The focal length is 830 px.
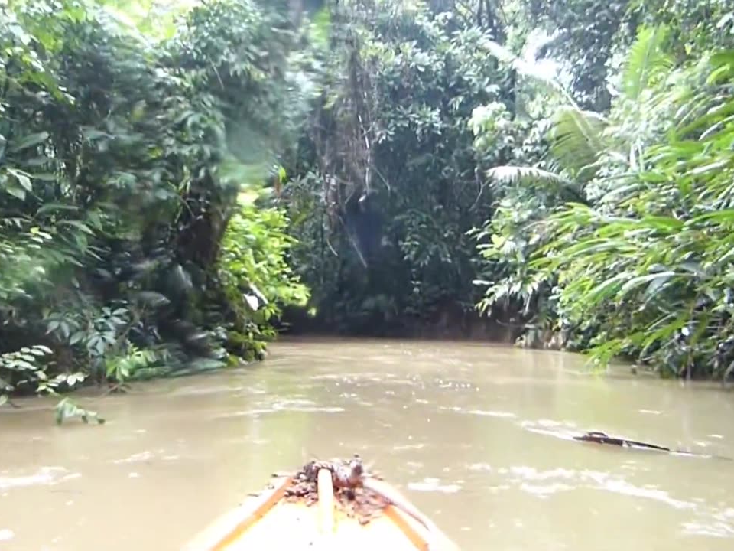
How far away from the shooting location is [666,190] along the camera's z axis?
622 centimetres

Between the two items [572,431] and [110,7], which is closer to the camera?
[572,431]

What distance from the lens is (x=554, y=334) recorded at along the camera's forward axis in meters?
11.2

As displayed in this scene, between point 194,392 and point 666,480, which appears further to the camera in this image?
point 194,392

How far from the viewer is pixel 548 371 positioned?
766 cm

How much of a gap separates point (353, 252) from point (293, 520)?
12.9m

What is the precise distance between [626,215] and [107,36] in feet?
16.2

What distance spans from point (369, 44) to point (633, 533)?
9.24 metres

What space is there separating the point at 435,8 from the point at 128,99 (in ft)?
34.2

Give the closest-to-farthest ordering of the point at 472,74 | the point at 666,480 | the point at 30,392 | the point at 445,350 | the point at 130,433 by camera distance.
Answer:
the point at 666,480 < the point at 130,433 < the point at 30,392 < the point at 445,350 < the point at 472,74

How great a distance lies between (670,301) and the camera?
545cm

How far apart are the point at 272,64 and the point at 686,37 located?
10.9 ft

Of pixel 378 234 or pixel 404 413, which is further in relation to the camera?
pixel 378 234

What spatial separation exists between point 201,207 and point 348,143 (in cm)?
471

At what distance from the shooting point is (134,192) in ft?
20.6

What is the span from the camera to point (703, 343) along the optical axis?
19.8ft

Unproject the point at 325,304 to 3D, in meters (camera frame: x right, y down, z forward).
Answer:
(-0.78, 0.55, 15.54)

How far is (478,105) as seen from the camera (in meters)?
14.3

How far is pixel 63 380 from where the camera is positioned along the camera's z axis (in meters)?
5.45

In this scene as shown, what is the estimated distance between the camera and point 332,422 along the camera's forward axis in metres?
4.37

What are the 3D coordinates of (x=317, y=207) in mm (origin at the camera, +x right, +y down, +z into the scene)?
(-814, -1134, 13747)

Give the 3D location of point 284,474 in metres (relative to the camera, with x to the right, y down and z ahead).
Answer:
(-0.26, 0.63, 2.62)

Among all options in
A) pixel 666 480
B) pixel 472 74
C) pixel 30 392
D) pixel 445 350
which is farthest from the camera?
pixel 472 74
